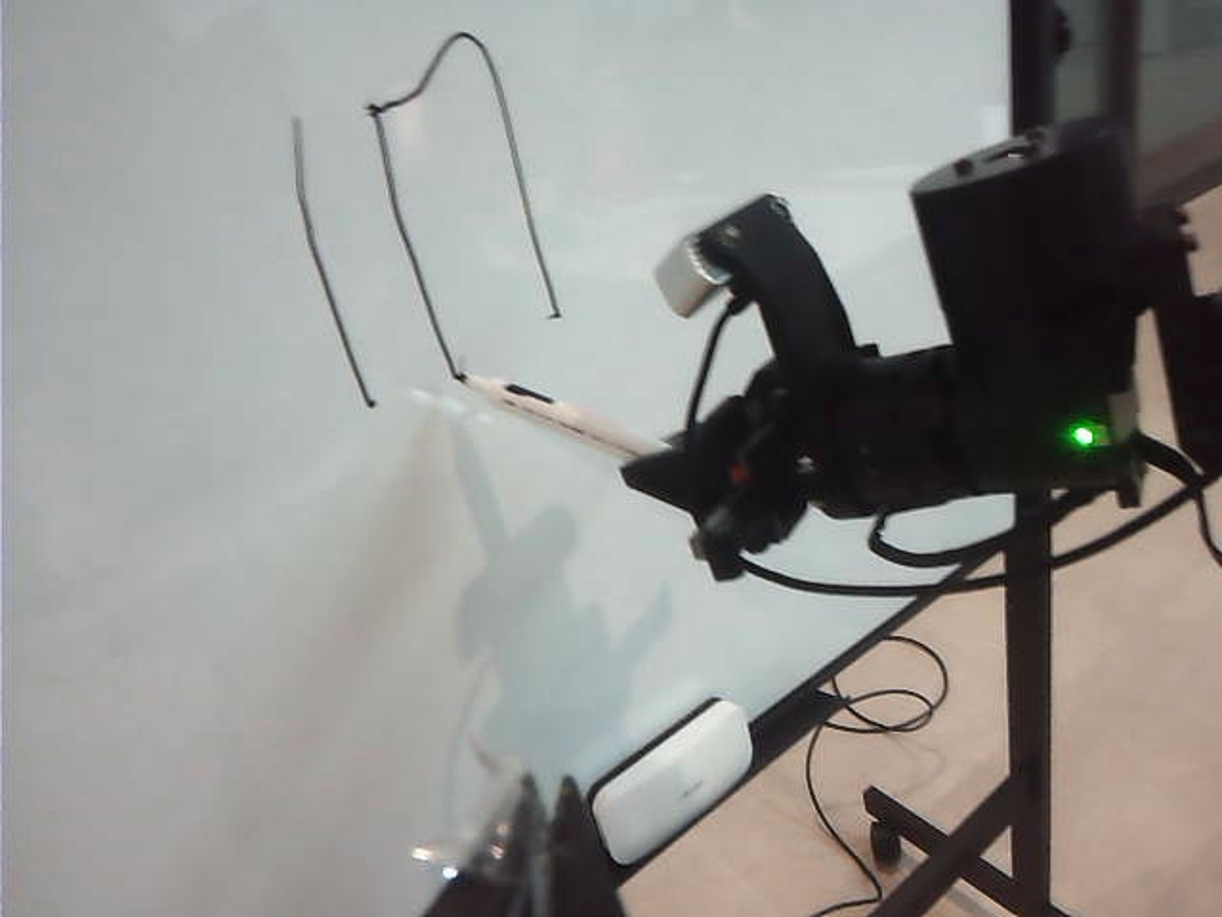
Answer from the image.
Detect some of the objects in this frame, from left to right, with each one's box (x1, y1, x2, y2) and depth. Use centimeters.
1. whiteboard: [4, 0, 1008, 917]; 43.2 cm
2. white whiteboard eraser: [590, 699, 752, 865]; 60.1 cm

